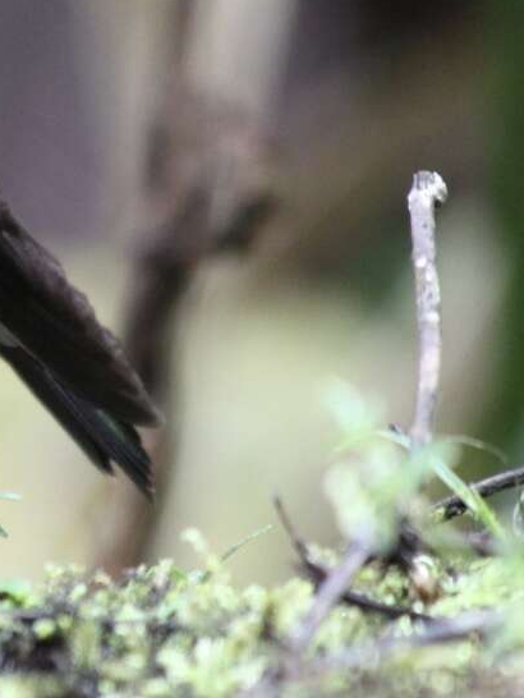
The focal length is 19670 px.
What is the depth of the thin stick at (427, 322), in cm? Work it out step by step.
Opposite edges: (427, 171), (427, 440)
True size ≈ 3.3 cm
Size in the image = 440 − 171 = 269 px
Distance from the camera = focal length × true size ÷ size in the image = 19670 × 3.3 ÷ 269 = 241.3 cm
